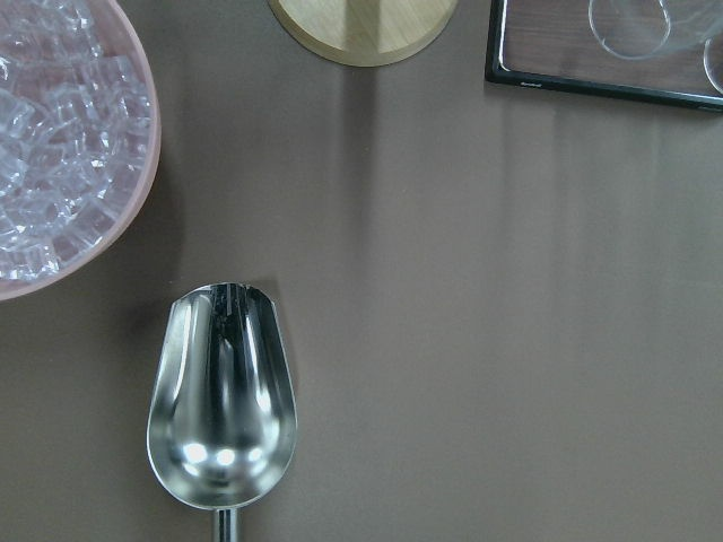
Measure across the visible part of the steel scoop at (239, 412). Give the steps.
Real span: about 9.6 cm
Edge pixels: (149, 412), (296, 412)
Apparent span = 296 - 149 = 147 px
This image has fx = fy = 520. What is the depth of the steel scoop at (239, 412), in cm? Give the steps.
Distance = focal length * real span / apparent span = 520 * 9.6 / 147 = 34.0 cm
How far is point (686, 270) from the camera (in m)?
0.415
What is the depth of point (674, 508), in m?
0.419
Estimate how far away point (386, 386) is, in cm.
39.3
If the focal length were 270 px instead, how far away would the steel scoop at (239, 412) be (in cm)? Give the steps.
Distance = focal length * real span / apparent span = 270 * 9.6 / 147 = 17.6 cm
